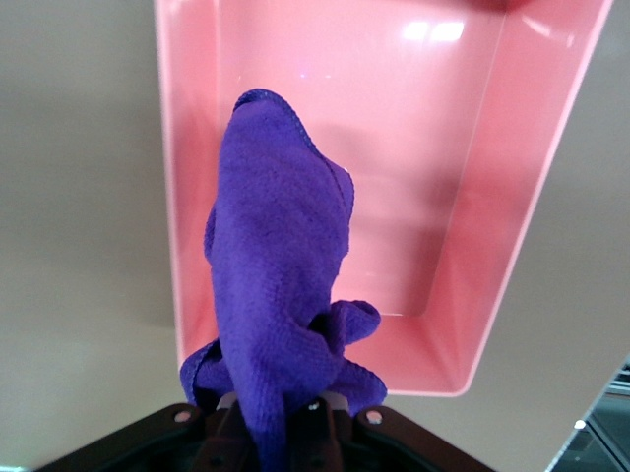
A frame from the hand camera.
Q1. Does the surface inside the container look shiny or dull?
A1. It looks smooth and shiny, with bright light reflecting off it.

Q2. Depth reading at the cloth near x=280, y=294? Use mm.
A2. 111 mm.

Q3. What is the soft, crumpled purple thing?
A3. A purple cloth

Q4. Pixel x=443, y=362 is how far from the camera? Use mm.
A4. 360 mm.

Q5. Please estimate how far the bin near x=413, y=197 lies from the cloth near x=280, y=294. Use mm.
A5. 268 mm.

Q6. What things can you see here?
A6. A purple cloth, a pink bin, black gripper jaws and a grey surface

